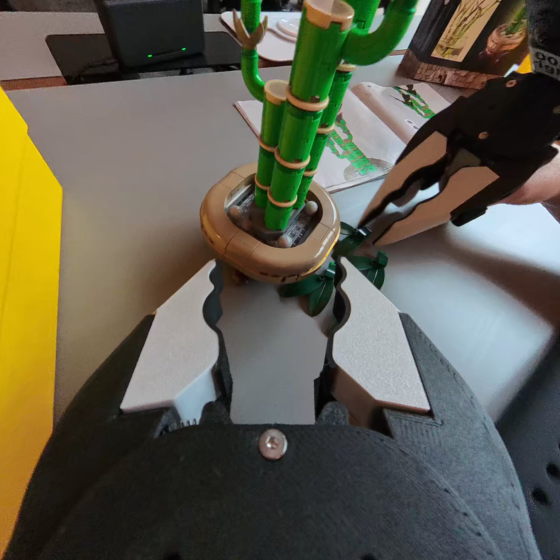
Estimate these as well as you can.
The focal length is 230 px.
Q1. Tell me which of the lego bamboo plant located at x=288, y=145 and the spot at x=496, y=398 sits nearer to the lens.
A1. The lego bamboo plant located at x=288, y=145.

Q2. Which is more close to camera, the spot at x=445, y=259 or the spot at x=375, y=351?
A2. The spot at x=375, y=351.

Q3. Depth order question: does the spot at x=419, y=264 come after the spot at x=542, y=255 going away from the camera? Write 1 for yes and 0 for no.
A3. 0

